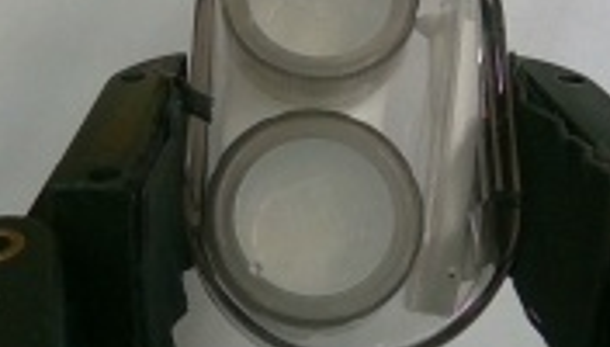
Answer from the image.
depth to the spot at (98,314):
0.076 meters.
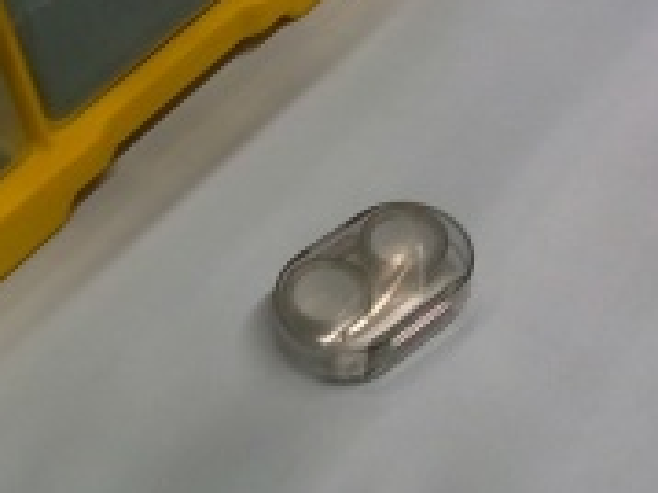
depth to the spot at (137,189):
0.286 meters.
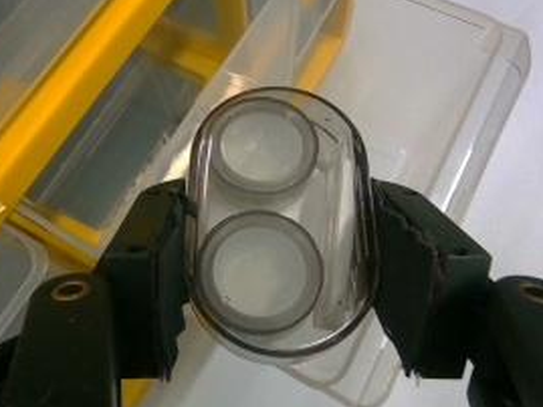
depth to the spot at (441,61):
0.368 meters.
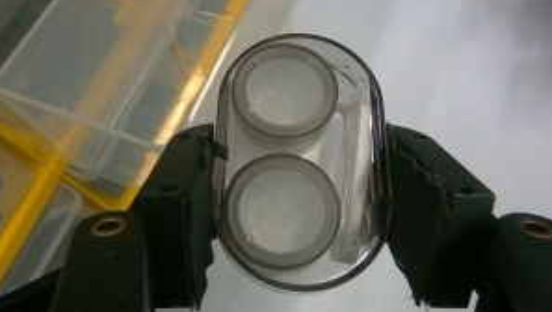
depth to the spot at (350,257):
0.084 meters.
